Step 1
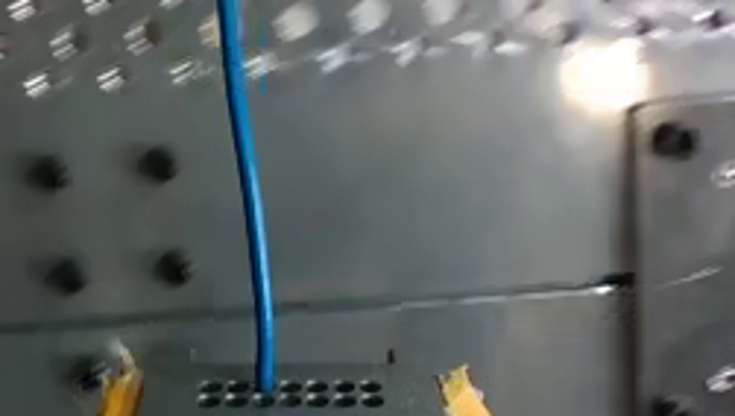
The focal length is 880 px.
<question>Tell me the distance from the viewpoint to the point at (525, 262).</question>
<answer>25.6 centimetres</answer>
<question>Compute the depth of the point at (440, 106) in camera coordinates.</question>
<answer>24.6 centimetres</answer>
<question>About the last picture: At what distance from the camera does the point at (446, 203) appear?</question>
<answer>25.1 centimetres</answer>
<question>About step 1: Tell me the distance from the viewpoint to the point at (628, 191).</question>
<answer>25.5 centimetres</answer>
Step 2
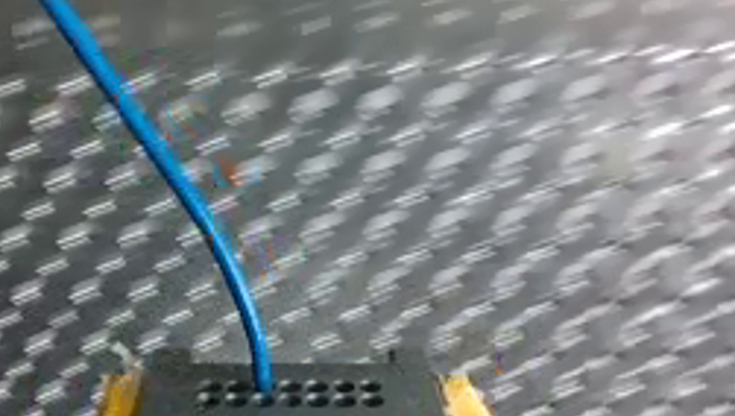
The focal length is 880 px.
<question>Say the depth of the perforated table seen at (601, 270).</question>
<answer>29.0 centimetres</answer>
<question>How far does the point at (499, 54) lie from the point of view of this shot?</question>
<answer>26.4 centimetres</answer>
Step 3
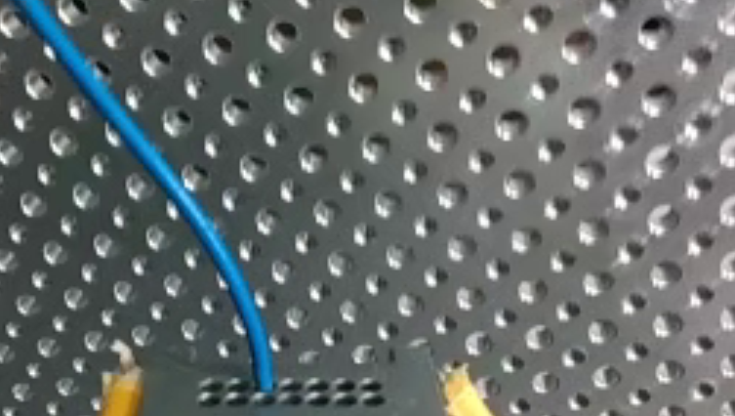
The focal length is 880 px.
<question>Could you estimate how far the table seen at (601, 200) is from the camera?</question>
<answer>27.9 centimetres</answer>
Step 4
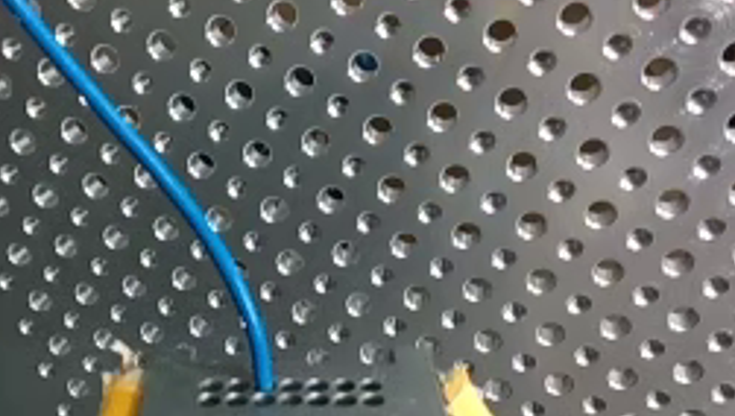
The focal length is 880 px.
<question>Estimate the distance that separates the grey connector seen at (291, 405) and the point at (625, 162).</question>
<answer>17.6 centimetres</answer>
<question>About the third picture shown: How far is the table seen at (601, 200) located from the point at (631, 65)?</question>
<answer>4.2 centimetres</answer>
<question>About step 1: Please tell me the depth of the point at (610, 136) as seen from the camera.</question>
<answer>25.2 centimetres</answer>
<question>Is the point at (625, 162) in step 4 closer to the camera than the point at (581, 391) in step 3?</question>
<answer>Yes</answer>
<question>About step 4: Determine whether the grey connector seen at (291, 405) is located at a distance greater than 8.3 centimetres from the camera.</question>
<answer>Yes</answer>
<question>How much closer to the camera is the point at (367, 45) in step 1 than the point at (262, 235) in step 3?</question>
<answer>5.2 centimetres</answer>
